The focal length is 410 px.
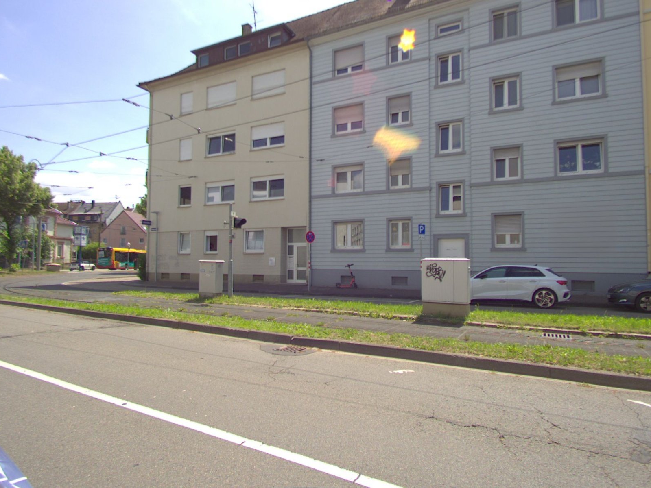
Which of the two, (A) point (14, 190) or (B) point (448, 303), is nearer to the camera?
(B) point (448, 303)

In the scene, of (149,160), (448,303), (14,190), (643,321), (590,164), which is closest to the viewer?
(643,321)

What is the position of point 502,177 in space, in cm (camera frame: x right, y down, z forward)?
(779, -285, 1829)

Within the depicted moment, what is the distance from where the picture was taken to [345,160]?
21600 millimetres

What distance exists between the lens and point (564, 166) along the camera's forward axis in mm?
17280

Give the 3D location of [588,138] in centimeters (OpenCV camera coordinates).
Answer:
(1292, -504, 2054)

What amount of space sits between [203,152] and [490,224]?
56.8 ft

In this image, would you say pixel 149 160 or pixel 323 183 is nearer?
pixel 323 183

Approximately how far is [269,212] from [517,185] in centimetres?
1275

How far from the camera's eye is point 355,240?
2126 cm

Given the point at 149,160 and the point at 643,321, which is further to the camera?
the point at 149,160

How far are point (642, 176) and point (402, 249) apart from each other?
31.8 ft

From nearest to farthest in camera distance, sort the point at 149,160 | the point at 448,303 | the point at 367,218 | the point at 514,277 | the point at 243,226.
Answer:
1. the point at 448,303
2. the point at 514,277
3. the point at 367,218
4. the point at 243,226
5. the point at 149,160

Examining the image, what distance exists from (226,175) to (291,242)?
19.3ft

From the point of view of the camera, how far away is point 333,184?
71.4ft

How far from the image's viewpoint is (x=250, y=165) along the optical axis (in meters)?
24.0

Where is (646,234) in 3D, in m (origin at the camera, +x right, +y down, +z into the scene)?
(12.31, -0.36, 16.19)

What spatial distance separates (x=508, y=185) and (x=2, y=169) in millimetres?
38662

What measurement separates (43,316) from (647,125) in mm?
20729

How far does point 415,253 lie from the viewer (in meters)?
19.8

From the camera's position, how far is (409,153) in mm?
20086

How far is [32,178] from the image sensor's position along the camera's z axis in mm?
34800

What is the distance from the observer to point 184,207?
26088 millimetres
